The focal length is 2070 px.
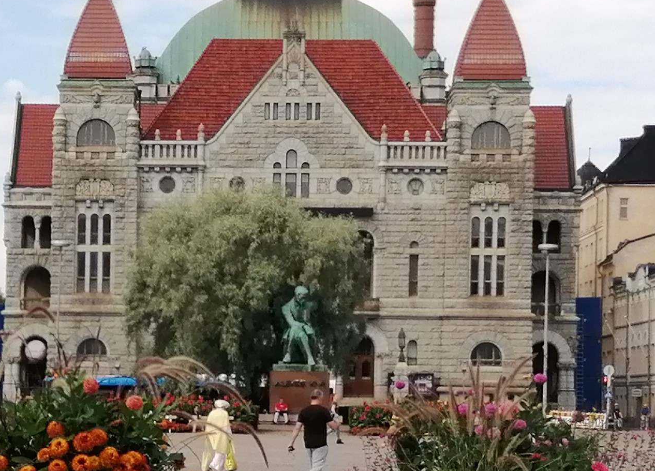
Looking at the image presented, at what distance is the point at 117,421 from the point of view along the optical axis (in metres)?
8.67

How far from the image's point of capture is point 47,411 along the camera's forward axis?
8.67 meters

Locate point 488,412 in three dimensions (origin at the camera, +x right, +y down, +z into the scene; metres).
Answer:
(0.68, 0.75, 8.73)

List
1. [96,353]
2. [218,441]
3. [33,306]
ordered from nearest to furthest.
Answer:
[96,353] < [33,306] < [218,441]

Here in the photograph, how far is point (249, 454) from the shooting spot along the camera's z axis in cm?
4699

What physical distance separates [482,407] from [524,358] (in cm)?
48

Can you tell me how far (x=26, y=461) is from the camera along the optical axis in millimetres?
8595

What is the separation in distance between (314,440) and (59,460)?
20683 millimetres

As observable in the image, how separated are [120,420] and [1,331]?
2.13 meters

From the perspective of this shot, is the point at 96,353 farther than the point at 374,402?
No

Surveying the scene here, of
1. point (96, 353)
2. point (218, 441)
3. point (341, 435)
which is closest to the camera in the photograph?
point (96, 353)

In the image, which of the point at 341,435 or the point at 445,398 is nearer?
the point at 445,398

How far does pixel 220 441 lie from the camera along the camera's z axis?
109 ft

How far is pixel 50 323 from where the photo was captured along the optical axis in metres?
8.96

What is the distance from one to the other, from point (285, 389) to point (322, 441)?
3781 centimetres

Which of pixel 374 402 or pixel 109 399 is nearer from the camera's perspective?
pixel 109 399

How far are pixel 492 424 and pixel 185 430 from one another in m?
2.34

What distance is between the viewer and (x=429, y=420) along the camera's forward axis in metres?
8.90

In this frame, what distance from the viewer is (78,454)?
8.49 meters

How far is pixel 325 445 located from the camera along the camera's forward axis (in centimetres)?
2909

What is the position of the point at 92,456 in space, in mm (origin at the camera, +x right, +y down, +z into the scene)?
(-968, 908, 8507)

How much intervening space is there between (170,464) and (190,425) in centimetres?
36

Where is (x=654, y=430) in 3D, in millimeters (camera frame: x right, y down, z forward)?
(1621, 968, 10280)
